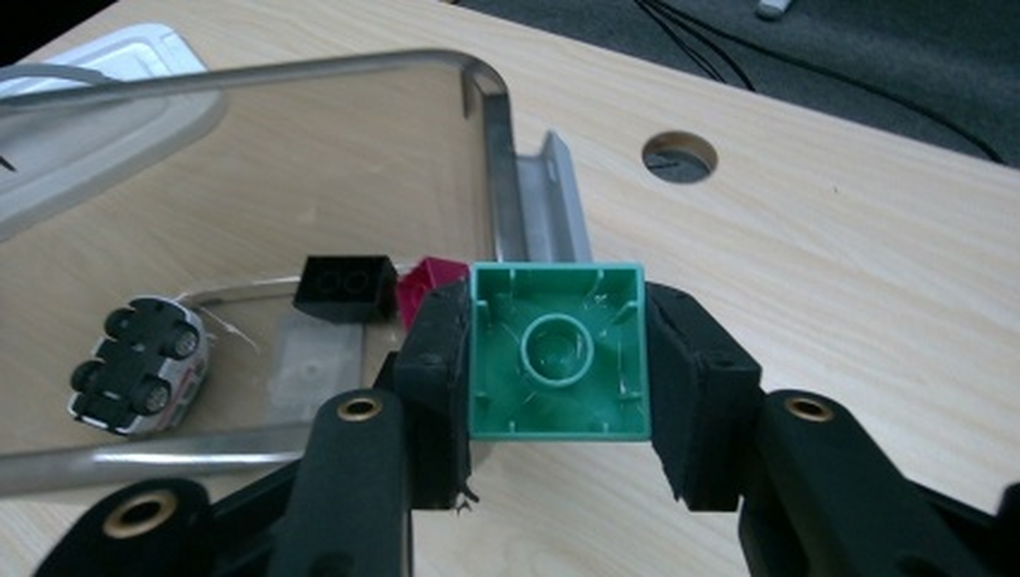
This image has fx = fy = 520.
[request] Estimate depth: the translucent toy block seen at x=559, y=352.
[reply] ~11.7 centimetres
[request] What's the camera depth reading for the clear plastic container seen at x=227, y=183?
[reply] ~36.6 centimetres
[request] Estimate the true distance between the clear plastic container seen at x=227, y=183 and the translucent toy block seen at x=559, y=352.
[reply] ~33.6 centimetres
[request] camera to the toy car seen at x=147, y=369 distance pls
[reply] ~24.5 centimetres
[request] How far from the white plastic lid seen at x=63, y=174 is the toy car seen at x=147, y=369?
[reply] ~23.0 centimetres
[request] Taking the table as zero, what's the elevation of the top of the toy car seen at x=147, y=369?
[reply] ~4.5 centimetres
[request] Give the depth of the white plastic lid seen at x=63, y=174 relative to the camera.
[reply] ~37.3 centimetres
